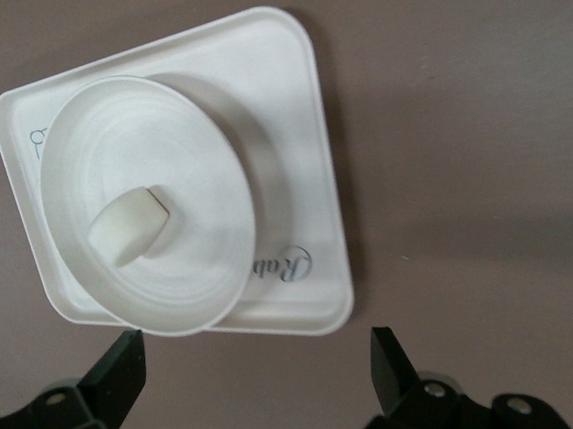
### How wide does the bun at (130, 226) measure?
About 0.047m.

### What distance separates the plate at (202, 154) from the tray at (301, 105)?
About 0.083m.

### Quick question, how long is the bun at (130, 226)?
About 0.068m.

